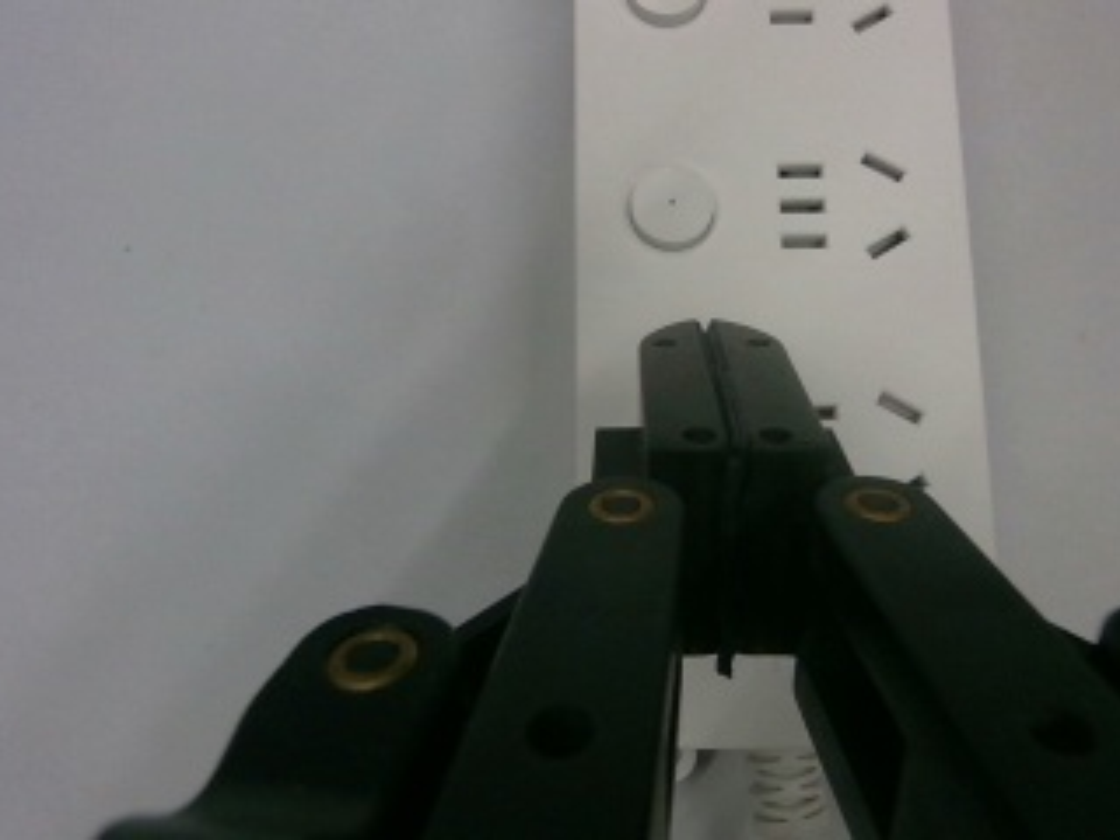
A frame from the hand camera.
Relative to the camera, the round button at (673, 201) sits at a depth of 13.1 cm.
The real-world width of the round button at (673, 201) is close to 1.4 cm.
